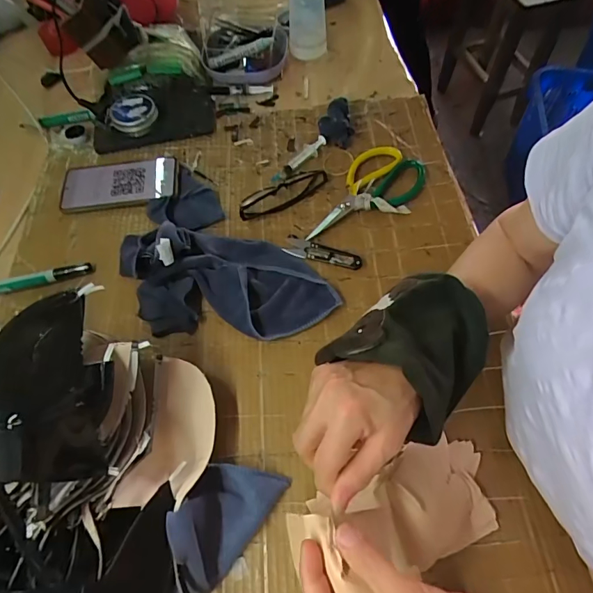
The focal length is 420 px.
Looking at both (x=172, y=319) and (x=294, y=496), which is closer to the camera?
(x=294, y=496)

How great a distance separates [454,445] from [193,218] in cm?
41.7

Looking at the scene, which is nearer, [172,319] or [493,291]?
[493,291]

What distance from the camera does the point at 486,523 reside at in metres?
0.384

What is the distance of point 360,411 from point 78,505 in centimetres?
25.4

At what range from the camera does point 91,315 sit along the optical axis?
0.517 metres

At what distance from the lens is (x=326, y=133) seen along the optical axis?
2.025 ft

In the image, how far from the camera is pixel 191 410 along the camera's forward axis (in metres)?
0.429

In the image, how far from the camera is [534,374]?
0.300 metres

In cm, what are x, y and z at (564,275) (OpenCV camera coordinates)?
(17.3, -1.4, 27.3)

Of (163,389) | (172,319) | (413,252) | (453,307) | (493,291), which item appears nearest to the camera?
(453,307)

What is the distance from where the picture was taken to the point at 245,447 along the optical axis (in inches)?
17.05

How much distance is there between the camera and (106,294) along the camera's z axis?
52.8 cm

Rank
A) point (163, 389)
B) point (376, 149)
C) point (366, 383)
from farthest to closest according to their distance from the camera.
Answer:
point (376, 149), point (163, 389), point (366, 383)

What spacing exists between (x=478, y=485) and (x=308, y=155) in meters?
0.467

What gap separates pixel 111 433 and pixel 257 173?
1.291 feet

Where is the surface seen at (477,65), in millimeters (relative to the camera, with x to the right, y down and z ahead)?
(843, -1077, 1972)

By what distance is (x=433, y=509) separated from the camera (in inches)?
13.93

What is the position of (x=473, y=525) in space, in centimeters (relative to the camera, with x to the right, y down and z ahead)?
(15.9, 20.6, 38.0)

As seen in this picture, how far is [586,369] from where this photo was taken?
251 mm

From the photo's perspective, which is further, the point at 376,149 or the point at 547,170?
the point at 376,149

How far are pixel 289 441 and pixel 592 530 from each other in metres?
0.256

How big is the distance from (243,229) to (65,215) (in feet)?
0.822
